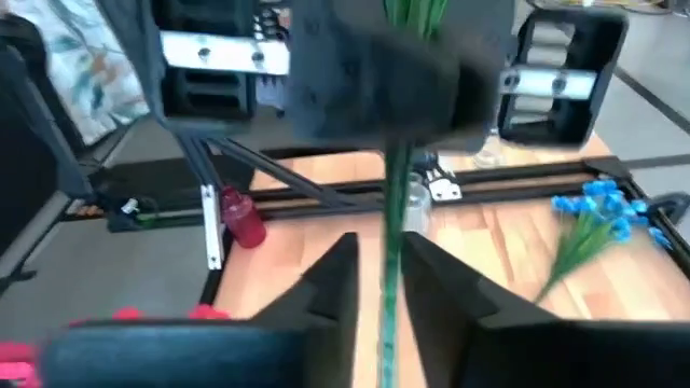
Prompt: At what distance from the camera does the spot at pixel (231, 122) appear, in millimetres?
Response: 146 millimetres from the camera.

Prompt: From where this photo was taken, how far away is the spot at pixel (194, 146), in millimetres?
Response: 585 millimetres from the camera.

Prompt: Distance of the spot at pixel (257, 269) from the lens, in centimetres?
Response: The depth is 63.6 centimetres.

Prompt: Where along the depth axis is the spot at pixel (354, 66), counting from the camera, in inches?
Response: 4.4 inches.

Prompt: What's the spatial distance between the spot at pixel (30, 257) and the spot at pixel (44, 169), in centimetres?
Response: That's roughly 62.5 centimetres.

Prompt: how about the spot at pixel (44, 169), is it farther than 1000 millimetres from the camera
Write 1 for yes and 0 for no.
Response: 1

